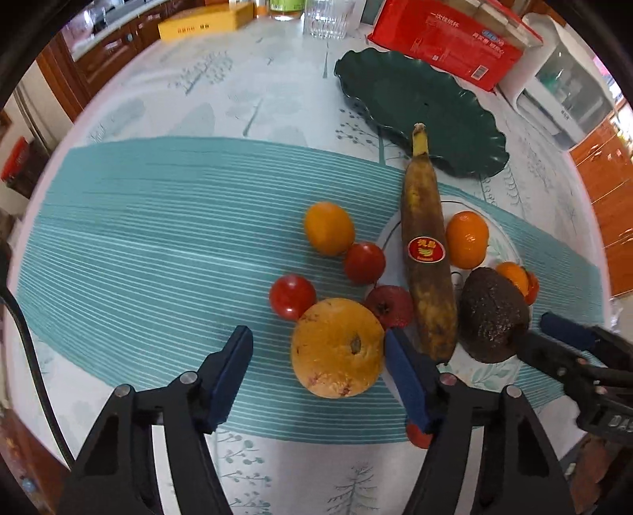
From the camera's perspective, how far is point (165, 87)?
0.207 m

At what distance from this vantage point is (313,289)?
0.491 feet

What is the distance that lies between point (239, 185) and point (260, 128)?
0.068 meters

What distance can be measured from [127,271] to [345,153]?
209 millimetres

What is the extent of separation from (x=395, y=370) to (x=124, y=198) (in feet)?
0.799

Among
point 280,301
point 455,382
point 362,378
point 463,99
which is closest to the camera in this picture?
point 455,382

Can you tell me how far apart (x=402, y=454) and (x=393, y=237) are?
175 millimetres

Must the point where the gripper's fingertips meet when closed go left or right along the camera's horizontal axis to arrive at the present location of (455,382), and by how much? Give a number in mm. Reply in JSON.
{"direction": "right", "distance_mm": 51}

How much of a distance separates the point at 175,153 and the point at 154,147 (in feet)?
0.101

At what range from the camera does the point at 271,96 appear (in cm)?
21.3

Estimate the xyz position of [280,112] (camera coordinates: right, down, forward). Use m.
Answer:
(-0.035, -0.156, 0.206)

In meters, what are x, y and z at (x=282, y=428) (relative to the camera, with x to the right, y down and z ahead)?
(-0.022, 0.108, 0.138)

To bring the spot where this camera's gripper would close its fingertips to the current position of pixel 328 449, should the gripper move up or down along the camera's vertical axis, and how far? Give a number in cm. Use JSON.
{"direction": "down", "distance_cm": 9.3}

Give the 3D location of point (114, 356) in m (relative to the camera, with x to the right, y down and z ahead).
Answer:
(-0.155, 0.068, 0.131)

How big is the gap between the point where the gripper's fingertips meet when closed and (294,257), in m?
0.059

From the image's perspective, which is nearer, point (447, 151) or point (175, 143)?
point (175, 143)

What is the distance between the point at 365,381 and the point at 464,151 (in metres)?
0.266

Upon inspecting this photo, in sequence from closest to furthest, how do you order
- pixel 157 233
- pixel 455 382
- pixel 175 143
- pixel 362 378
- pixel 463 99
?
pixel 455 382, pixel 362 378, pixel 157 233, pixel 175 143, pixel 463 99

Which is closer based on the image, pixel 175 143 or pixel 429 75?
pixel 175 143

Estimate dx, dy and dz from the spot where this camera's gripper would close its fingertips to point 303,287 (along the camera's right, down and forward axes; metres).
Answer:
(-0.007, -0.024, 0.014)

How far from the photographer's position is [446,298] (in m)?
0.136

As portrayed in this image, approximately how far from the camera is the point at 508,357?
124mm

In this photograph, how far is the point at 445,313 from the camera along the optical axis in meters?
0.131

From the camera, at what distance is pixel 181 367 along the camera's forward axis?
0.139 m

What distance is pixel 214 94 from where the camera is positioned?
207 millimetres

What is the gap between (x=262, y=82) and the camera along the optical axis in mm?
219

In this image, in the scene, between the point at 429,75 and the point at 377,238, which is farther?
the point at 429,75
